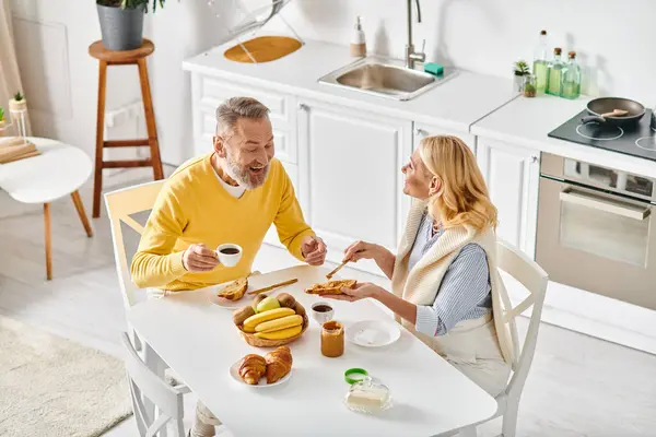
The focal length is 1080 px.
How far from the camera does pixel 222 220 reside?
10.8 ft

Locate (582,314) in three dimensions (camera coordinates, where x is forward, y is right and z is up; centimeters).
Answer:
(422, 99, -37)

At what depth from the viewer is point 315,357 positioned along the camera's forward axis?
9.18ft

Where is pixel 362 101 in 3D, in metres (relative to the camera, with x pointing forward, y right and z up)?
(4.41, 0.14, 0.48)

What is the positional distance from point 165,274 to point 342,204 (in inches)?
67.9

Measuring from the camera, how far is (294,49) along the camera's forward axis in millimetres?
5031

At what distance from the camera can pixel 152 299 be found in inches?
122

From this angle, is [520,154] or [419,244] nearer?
[419,244]

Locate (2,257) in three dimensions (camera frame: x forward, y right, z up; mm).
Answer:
(4969, -1494, -178)

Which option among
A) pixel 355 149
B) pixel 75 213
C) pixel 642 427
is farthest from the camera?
pixel 75 213

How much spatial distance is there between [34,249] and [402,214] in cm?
176

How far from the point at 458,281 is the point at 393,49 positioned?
85.6 inches

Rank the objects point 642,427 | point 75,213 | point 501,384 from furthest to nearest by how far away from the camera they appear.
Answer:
point 75,213, point 642,427, point 501,384

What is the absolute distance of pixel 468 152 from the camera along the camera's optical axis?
9.79 ft

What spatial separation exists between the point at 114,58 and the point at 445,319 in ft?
8.81

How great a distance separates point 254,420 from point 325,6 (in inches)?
114

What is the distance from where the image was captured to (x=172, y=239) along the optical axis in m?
3.21

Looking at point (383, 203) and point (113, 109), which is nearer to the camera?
point (383, 203)

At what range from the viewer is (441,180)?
2.99 meters

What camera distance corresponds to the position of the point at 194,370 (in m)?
2.74

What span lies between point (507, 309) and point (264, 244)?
6.83 ft

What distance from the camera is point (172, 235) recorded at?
10.6 ft

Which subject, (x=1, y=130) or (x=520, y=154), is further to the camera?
(x=1, y=130)
